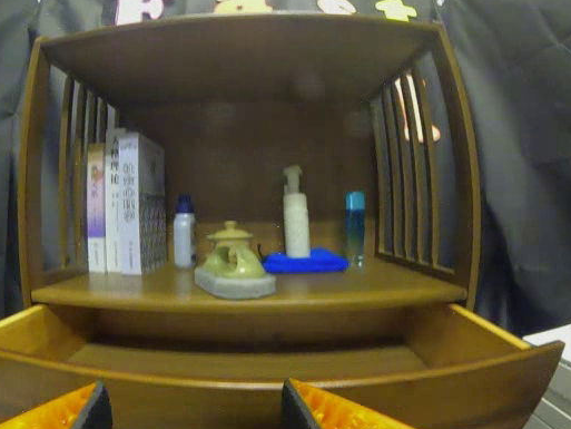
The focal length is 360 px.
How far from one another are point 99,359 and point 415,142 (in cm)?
59.4

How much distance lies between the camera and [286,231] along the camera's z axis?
0.65 m

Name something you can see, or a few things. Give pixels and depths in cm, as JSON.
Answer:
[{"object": "blue bottle", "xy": [354, 227], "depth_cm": 65.4}, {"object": "blue cloth", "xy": [311, 264], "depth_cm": 56.7}, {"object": "green ornament", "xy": [234, 263], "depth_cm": 41.8}, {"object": "small bottle", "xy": [183, 232], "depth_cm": 58.3}, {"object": "pump bottle", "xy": [295, 213], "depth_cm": 64.6}, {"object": "wooden cabinet", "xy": [238, 153], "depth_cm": 72.9}]

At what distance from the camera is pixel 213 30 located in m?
0.42

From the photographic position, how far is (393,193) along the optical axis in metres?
0.65

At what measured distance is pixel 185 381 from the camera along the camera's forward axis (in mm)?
192

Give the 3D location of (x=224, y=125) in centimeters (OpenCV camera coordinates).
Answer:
(-11.9, -21.2, 72.8)

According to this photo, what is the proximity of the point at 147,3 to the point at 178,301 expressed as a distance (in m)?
1.41

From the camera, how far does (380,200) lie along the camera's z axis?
727 mm

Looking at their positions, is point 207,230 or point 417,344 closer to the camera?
point 417,344

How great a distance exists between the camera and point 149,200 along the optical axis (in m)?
0.57

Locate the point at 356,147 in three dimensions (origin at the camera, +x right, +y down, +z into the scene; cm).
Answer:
(15.5, -16.0, 75.2)

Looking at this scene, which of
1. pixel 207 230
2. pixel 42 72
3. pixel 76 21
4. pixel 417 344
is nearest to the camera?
pixel 42 72

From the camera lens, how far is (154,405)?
18.8cm

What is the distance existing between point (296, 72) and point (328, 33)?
0.473 feet

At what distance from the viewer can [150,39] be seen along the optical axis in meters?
0.42

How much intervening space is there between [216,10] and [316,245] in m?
1.14

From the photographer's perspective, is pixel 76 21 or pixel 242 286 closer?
pixel 242 286
